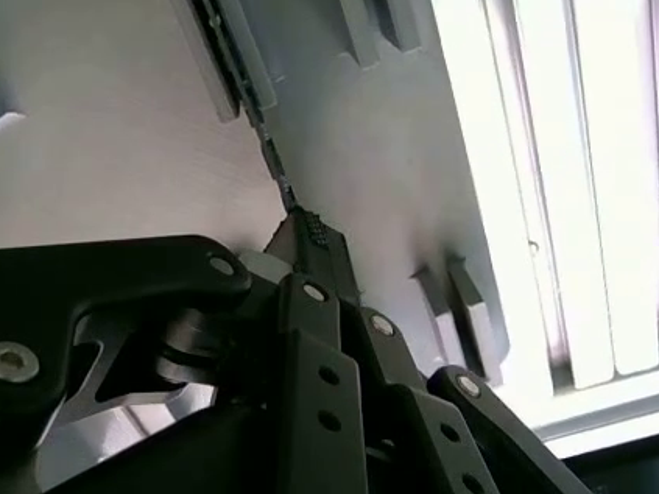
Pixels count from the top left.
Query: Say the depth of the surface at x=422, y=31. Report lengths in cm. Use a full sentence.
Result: In camera coordinates, the surface at x=422, y=31 has a depth of 17.0 cm.
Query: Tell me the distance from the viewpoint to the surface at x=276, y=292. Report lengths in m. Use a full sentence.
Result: The range from the camera to the surface at x=276, y=292 is 0.126 m.
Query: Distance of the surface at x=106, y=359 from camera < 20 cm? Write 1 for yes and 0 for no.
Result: 1
